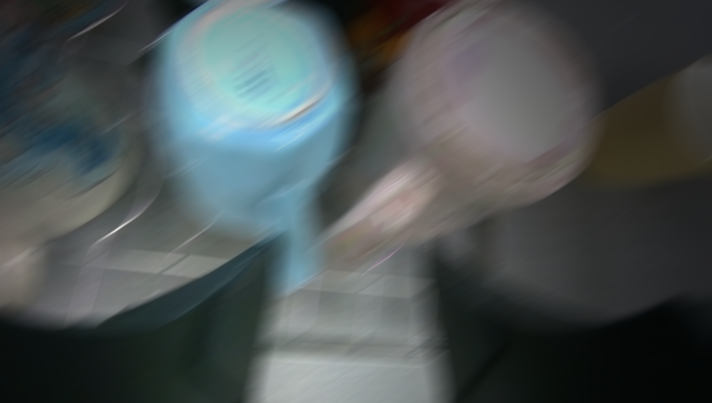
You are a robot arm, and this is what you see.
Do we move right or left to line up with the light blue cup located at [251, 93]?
Left

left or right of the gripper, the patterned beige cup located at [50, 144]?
Left

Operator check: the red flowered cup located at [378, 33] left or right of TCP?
Right

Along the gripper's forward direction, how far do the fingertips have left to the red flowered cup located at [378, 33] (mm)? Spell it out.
One hundred twenty-nine millimetres

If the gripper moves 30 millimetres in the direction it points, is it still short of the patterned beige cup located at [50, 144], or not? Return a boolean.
False

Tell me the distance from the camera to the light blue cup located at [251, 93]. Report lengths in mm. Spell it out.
One hundred eighteen millimetres

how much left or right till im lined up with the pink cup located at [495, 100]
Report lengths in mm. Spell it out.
Right fifty-three millimetres

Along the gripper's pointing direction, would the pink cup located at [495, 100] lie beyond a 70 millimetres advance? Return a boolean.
False

